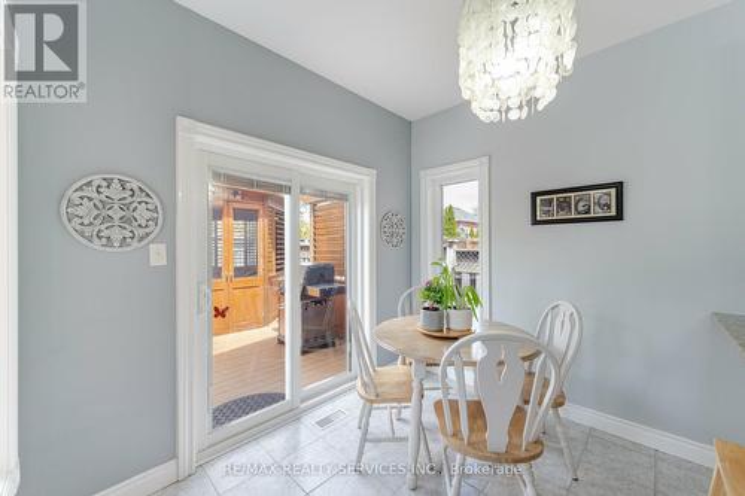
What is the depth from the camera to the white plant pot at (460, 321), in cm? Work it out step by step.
Opposite edges: (447, 319), (473, 319)
Physical size across the line of sight ≈ 15.5 cm
Size in pixels = 473 − 447 = 26 px
Focal length ≈ 300 px
Distance = focal length × physical size ÷ size in pixels = 300 × 15.5 ÷ 26 = 178.8 cm
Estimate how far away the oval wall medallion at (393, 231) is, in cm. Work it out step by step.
Opposite edges: (393, 210), (393, 248)
Physical size across the line of sight ≈ 39.2 cm
Size in pixels = 248 − 210 = 38 px
Distance = focal length × physical size ÷ size in pixels = 300 × 39.2 ÷ 38 = 309.5 cm
